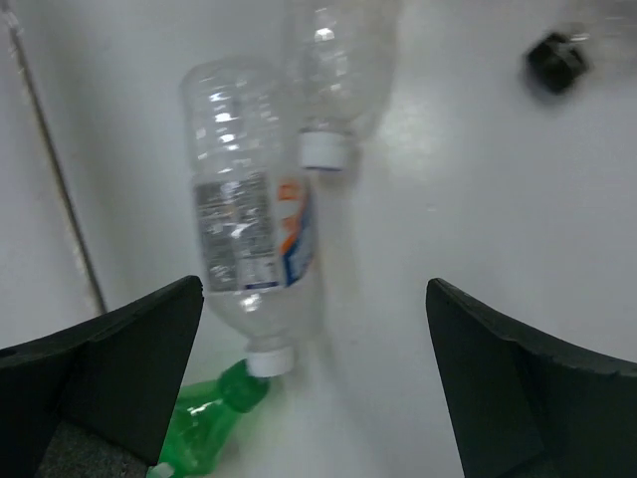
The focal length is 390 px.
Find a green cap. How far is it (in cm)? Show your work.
Pixel: (242, 390)
Endpoints: (225, 370), (258, 403)
Span in pixels = sqrt((258 - 225)**2 + (403 - 370)**2) = 47 px
Physical span ~ 3.1 cm
Depth = focal length * physical span / span in pixels = 390 * 3.1 / 47 = 25.7 cm
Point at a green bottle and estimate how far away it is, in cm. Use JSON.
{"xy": [209, 407], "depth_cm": 26.4}
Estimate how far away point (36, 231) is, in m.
0.342
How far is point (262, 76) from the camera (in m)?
0.252
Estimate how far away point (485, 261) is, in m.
0.253
